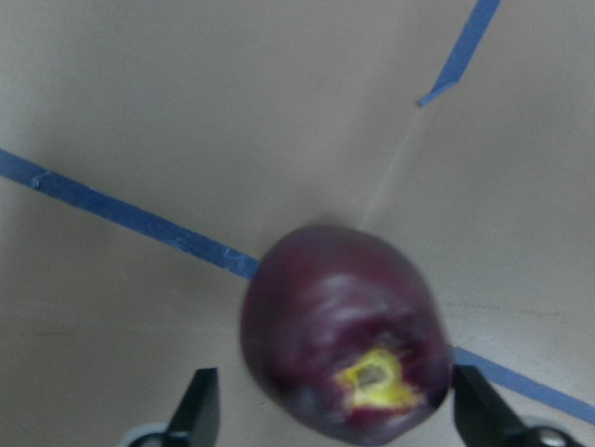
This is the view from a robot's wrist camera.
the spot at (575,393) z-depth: 23.6 centimetres
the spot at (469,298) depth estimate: 21.5 centimetres
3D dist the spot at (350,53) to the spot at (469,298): 13.0 centimetres
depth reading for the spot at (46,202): 17.6 centimetres
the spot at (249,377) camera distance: 20.4 centimetres
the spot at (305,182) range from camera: 19.2 centimetres
